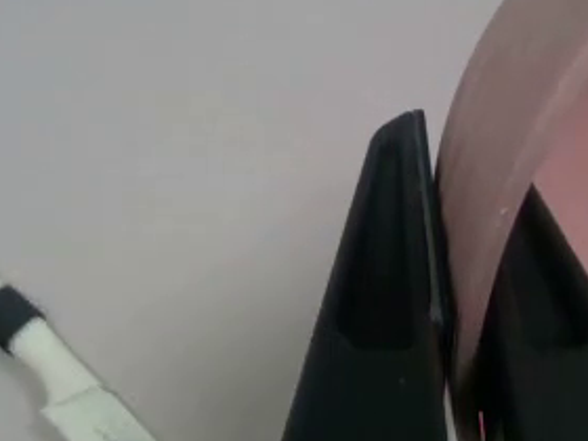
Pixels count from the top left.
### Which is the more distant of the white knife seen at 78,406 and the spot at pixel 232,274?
the spot at pixel 232,274

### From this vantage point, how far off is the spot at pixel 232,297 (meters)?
approximately 0.400 m

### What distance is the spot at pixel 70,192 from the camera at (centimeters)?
approximately 41.2 cm

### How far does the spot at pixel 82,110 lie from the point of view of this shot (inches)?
approximately 17.6 in

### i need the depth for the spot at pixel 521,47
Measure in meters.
approximately 0.081 m

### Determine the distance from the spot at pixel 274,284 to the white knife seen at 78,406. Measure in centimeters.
approximately 12.2 cm

